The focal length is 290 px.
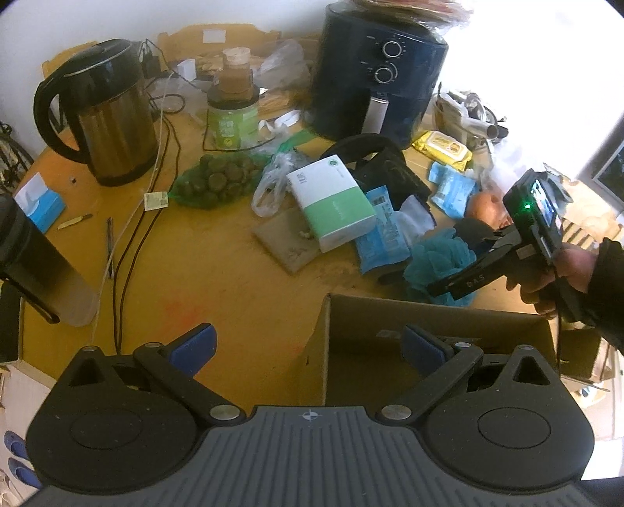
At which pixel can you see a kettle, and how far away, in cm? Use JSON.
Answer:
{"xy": [109, 116], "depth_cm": 35.7}

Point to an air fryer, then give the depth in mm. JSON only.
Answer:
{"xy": [378, 70], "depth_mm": 423}

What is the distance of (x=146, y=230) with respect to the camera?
0.425m

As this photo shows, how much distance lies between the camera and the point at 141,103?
40.8 cm

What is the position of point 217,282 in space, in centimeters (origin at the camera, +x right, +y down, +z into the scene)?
(-13.3, 3.5, 40.0)

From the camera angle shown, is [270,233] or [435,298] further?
[270,233]

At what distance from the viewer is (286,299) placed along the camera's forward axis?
40.4 centimetres

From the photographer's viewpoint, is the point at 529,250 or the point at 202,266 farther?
the point at 202,266

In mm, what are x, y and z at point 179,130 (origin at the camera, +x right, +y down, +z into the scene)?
(-295, -291, 562)

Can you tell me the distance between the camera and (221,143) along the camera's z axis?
0.521m

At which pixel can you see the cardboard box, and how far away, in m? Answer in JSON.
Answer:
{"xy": [390, 312], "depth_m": 0.244}

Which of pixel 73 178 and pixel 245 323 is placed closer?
pixel 245 323

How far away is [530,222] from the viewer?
0.691ft

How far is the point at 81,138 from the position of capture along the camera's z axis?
1.172ft

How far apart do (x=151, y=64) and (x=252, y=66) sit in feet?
1.014

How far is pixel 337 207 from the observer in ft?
1.336

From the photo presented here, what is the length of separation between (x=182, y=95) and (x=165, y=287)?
497 millimetres

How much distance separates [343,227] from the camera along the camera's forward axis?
0.395 metres

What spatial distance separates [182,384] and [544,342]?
0.349m

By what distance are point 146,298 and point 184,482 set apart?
0.397m
